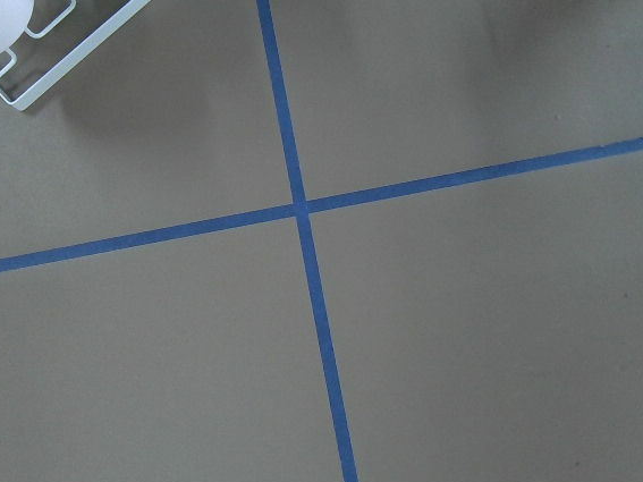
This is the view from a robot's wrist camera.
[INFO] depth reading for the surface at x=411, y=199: 399 mm
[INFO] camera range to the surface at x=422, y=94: 409 mm
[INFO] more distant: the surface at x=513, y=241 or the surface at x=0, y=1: The surface at x=513, y=241
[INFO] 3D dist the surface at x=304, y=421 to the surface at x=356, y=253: 128 mm
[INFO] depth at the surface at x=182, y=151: 408 mm
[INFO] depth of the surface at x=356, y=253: 395 mm
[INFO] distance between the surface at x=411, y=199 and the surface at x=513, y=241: 82 mm
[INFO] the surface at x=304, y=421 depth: 382 mm
